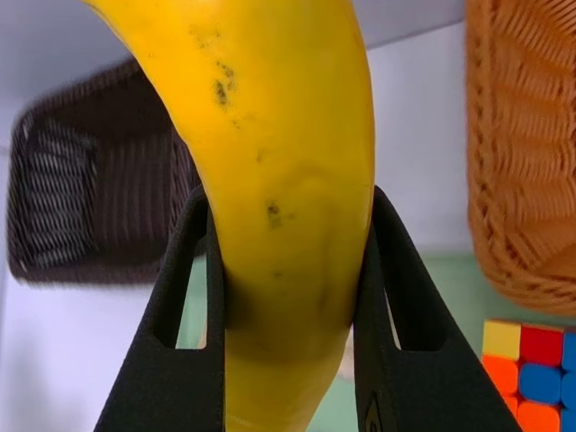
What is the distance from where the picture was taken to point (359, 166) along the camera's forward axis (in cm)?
8.6

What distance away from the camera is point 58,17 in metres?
0.379

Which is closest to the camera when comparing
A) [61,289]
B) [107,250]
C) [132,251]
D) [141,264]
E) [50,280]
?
[141,264]

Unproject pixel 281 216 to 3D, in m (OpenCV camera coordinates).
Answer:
(-0.001, 0.000, 0.086)

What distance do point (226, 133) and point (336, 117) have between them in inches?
0.70

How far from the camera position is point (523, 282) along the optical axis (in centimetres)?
24.2

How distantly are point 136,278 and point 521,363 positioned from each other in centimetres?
28.0

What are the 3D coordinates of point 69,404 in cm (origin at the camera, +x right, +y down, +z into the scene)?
(-27.1, 23.4, 59.0)

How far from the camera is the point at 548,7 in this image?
11.46 inches

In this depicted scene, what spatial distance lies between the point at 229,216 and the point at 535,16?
27.3cm

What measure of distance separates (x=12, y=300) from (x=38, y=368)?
0.440ft

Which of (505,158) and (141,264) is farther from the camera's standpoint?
(141,264)

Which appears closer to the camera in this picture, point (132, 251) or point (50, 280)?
point (50, 280)

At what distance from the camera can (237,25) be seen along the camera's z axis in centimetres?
6.9

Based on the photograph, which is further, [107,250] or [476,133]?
[107,250]

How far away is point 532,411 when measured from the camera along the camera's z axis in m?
0.259

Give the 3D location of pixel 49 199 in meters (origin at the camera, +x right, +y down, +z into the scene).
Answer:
(-0.286, -0.019, 0.568)

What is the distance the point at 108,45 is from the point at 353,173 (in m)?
0.408

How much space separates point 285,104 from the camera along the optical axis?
0.249ft

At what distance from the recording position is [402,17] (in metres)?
0.368

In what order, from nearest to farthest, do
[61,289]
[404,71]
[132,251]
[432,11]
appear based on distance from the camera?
[432,11]
[404,71]
[132,251]
[61,289]

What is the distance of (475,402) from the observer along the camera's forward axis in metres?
0.072

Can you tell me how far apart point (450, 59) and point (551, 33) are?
82mm
